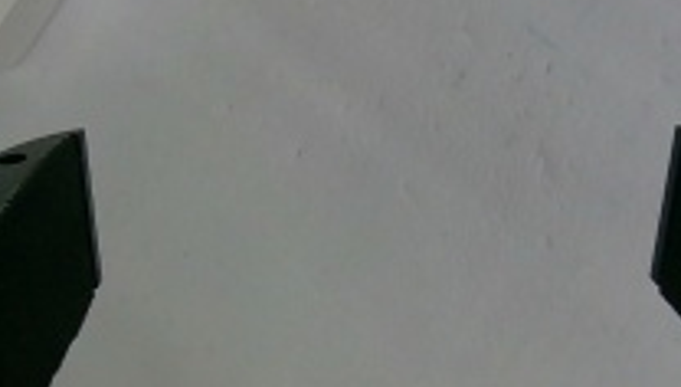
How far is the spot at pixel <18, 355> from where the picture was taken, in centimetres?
7.8 cm.
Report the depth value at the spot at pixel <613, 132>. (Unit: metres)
0.246 m.
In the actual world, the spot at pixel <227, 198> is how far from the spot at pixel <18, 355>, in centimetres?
17.4 cm.
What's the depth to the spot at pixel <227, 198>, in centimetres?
25.1 cm.
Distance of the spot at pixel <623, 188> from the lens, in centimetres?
24.9 cm.
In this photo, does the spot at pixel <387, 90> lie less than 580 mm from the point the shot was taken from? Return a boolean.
True
